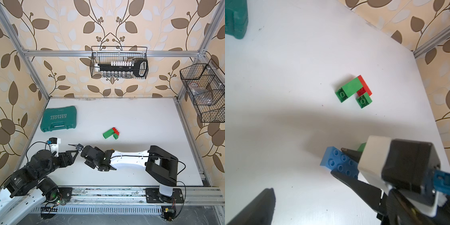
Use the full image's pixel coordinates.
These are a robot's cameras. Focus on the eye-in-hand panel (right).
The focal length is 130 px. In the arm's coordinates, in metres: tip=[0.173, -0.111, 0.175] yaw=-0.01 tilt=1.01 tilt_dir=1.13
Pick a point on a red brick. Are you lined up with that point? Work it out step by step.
Red brick: at (365, 85)
Going straight down, the gripper lands at: (277, 187)
Gap right in the image ≈ 0.195 m
Gap up in the image ≈ 0.245 m
Image right, in the arm's axes = (cos(yaw), sin(yaw)) = (cos(-0.01), sin(-0.01)) = (1.000, -0.010)
Image up, in the arm's axes = (-sin(yaw), cos(yaw)) = (0.010, 1.000)
Move = gap right × image right + gap up × image up = 0.195 × (1.000, -0.010) + 0.245 × (0.010, 1.000) = (0.197, 0.243) m
Goal = tip + move = (0.173, -0.111) + (0.197, 0.243) = (0.370, 0.132) m
Length of the move = √(0.197² + 0.243²) = 0.313 m
Lined up (within 0.02 m)? 0.313 ≥ 0.02, so no
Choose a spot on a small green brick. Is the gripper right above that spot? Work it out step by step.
Small green brick: at (364, 100)
Going straight down, the gripper lands at: (277, 187)
Gap right in the image ≈ 0.195 m
Gap up in the image ≈ 0.203 m
Image right, in the arm's axes = (cos(yaw), sin(yaw)) = (cos(-0.01), sin(-0.01)) = (1.000, -0.010)
Image up, in the arm's axes = (-sin(yaw), cos(yaw)) = (0.010, 1.000)
Move = gap right × image right + gap up × image up = 0.195 × (1.000, -0.010) + 0.203 × (0.010, 1.000) = (0.197, 0.201) m
Goal = tip + move = (0.173, -0.111) + (0.197, 0.201) = (0.370, 0.090) m
Length of the move = √(0.197² + 0.201²) = 0.281 m
Lined up (within 0.02 m)? 0.281 ≥ 0.02, so no
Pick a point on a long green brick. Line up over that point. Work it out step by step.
Long green brick: at (352, 86)
Going straight down, the gripper lands at: (277, 187)
Gap right in the image ≈ 0.145 m
Gap up in the image ≈ 0.223 m
Image right, in the arm's axes = (cos(yaw), sin(yaw)) = (cos(-0.01), sin(-0.01)) = (1.000, -0.010)
Image up, in the arm's axes = (-sin(yaw), cos(yaw)) = (0.010, 1.000)
Move = gap right × image right + gap up × image up = 0.145 × (1.000, -0.010) + 0.223 × (0.010, 1.000) = (0.147, 0.222) m
Goal = tip + move = (0.173, -0.111) + (0.147, 0.222) = (0.320, 0.111) m
Length of the move = √(0.147² + 0.222²) = 0.266 m
Lined up before moving (within 0.02 m)? 0.266 ≥ 0.02, so no
